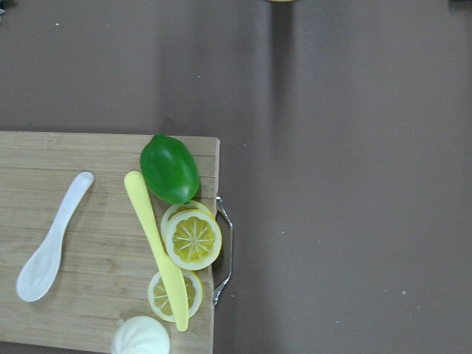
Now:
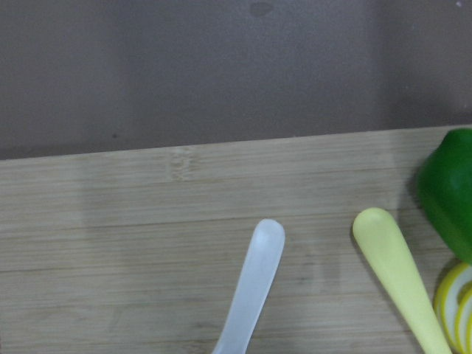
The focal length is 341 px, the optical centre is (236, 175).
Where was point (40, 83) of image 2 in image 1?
out of view
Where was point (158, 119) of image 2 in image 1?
[51, 118]
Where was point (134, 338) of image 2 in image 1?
[20, 225]
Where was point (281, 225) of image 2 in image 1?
[93, 174]
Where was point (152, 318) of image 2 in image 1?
[29, 216]
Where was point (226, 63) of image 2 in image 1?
[86, 94]
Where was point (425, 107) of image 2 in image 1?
[178, 126]
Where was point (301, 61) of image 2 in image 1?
[121, 97]
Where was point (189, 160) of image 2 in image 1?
[56, 139]
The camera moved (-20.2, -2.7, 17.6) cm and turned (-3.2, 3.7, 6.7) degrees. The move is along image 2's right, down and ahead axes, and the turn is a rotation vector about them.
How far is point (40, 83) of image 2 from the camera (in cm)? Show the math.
Match in image 1: out of view, so can't triangulate
Estimated depth ≈ 20.4 cm
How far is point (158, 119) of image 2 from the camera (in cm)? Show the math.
Match in image 1: (51, 118)
Lens distortion: small
Without the rotation = (51, 118) rotated by (3.2, -3.7, -6.7) degrees = (13, 120)
Parallax in x = 13 - 158 = -145 px
Pixels from centre = 13 - 236 = -223 px
Depth = (focal length · move right - pixels from centre · move ahead) / parallax = (341 · (-20.2) - (-223) · 17.6) / (-145) = (-6888.2 - (-3924.8)) / (-145) = -2963.4 / (-145) = 20.4 cm
